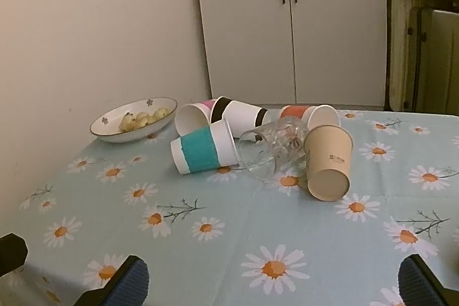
In a mirrored, selfie-style preview of this shot, which way from the beige cup seen at [330, 145] is the teal-banded paper cup seen at [205, 149]: left or right? Answer in JSON.
=> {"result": "right"}
To crop away whatever lies beyond the teal-banded paper cup seen at [205, 149], on the side opposite the beige cup seen at [330, 145], which edge of the image would you trim, right or left? Answer in JSON.
=> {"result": "left"}
